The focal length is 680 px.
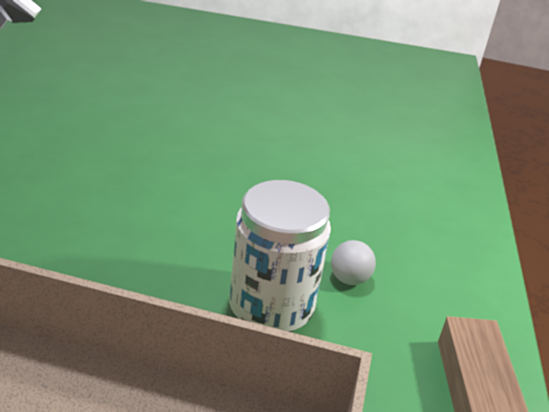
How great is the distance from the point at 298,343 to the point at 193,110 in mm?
503

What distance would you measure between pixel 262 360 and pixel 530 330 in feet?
0.932

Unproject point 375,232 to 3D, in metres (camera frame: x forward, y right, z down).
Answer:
(0.756, 0.112, 0.029)

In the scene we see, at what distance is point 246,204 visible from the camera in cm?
56.8

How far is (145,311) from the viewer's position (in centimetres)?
53.3

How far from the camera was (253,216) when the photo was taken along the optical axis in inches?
21.89

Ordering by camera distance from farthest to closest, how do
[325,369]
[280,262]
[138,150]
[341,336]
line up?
[138,150] > [341,336] > [280,262] > [325,369]

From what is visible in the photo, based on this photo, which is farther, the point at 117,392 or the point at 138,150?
the point at 138,150

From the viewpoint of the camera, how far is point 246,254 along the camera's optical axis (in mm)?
573

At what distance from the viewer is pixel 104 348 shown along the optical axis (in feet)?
1.873

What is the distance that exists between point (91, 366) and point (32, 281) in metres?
0.085

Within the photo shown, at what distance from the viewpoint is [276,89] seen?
1016mm

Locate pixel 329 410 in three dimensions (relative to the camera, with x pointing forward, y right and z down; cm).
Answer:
(54.6, 4.4, 16.4)

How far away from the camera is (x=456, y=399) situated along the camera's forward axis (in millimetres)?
564

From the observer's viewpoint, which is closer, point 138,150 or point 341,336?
point 341,336

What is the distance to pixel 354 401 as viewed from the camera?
471 millimetres

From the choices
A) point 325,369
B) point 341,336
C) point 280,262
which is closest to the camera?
point 325,369

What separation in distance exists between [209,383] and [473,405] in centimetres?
21.1

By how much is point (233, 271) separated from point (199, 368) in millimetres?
93

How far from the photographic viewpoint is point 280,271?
567 mm

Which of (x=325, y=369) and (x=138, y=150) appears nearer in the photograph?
(x=325, y=369)

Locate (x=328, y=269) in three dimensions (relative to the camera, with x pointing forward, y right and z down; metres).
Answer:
(0.696, 0.055, 0.065)

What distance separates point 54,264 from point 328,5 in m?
0.748
